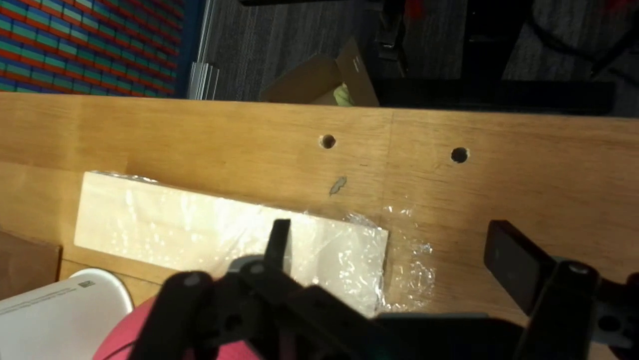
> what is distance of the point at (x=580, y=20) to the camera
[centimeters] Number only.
95.6
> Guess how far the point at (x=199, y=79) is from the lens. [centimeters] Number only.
127.3
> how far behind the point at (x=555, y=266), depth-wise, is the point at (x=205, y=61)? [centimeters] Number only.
118.6
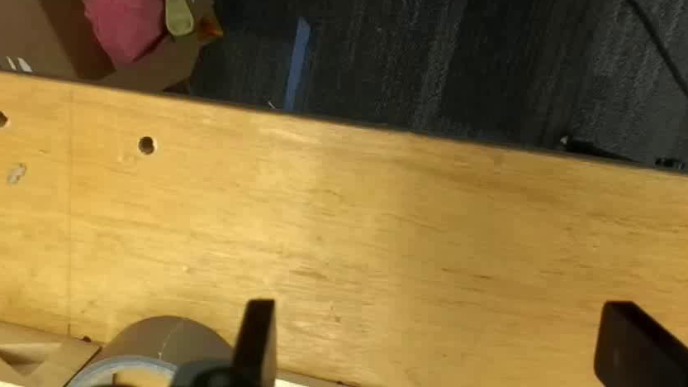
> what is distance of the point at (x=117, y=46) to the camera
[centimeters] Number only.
113.2
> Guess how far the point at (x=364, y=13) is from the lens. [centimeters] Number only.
115.7
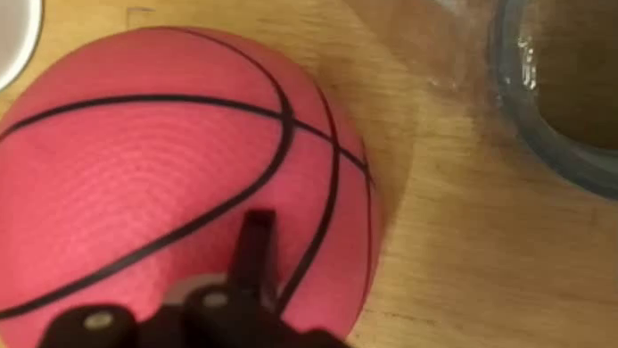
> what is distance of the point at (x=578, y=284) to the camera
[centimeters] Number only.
23.4
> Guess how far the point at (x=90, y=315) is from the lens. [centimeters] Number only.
11.0
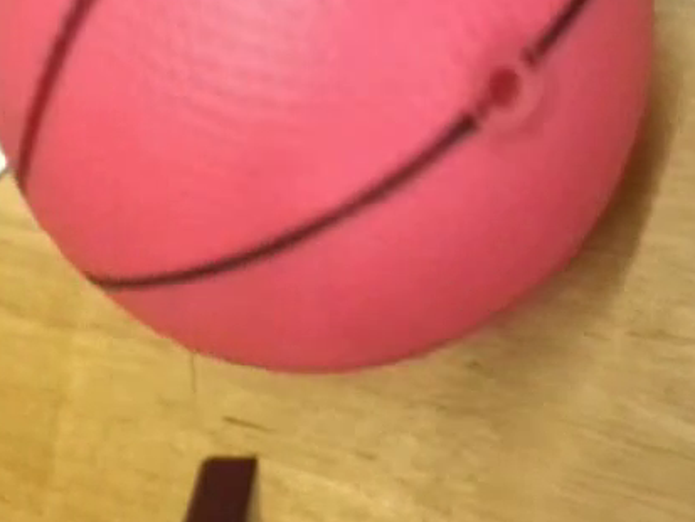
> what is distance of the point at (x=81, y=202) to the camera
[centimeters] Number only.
19.7
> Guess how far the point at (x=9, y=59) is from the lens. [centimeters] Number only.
19.7
